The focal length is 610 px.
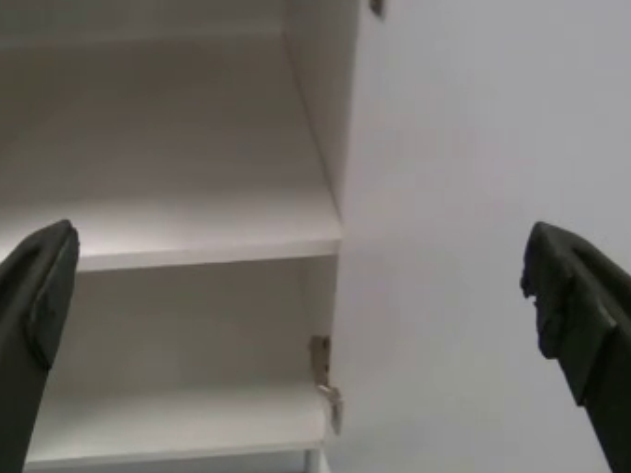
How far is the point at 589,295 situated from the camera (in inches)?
4.16

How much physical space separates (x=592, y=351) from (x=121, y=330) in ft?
2.32

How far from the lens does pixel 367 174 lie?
407 mm

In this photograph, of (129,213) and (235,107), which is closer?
(129,213)

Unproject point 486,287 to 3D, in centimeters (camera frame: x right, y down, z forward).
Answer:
(7.7, 2.4, 28.5)

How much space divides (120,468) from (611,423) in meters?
0.71

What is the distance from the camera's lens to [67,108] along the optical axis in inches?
25.21

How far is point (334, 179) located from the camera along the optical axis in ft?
1.70

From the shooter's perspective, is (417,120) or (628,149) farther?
(417,120)

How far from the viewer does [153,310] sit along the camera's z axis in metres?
0.76

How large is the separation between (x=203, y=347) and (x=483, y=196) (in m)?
0.52

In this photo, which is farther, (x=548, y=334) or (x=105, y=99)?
(x=105, y=99)

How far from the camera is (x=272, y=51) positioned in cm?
75.4

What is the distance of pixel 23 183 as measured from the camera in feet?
1.77

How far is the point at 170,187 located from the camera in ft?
1.77

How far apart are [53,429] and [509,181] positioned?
58.6 centimetres

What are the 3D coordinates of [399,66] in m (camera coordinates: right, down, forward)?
(0.043, -0.092, 0.336)

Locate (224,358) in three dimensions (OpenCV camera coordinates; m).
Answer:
(-0.113, 0.147, 0.721)

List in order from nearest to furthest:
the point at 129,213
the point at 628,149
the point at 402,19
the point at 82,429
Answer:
the point at 628,149, the point at 402,19, the point at 129,213, the point at 82,429

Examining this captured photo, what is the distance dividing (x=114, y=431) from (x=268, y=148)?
1.165 feet

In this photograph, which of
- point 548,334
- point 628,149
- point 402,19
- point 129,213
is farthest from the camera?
point 129,213

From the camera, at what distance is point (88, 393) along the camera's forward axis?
679 mm

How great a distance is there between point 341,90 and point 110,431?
0.46 meters
